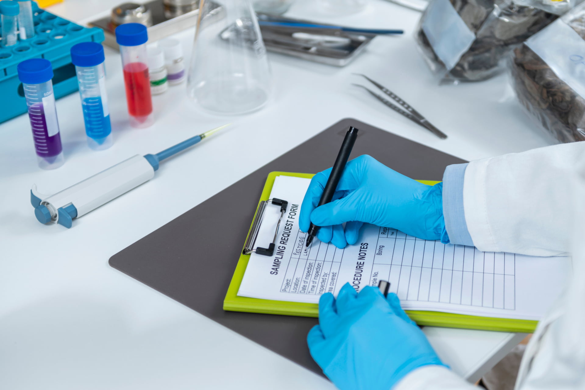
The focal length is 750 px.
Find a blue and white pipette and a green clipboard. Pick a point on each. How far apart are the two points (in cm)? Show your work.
Blue and white pipette: pixel (102, 186), depth ≈ 78.8 cm
Green clipboard: pixel (312, 307), depth ≈ 66.6 cm
Difference in the image plane ≈ 24.2 cm
Depth difference = 78.8 − 66.6 = 12.2 cm
Total distance = √(difference in the image plane² + depth difference²) = √(24.2² + 12.2²) = 27.1 cm
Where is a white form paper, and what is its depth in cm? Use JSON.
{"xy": [399, 267], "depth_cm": 69.7}
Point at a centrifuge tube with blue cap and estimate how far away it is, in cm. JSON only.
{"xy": [42, 111], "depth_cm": 79.3}
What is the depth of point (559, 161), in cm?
70.5
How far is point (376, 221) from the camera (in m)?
0.732
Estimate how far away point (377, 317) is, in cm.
63.1
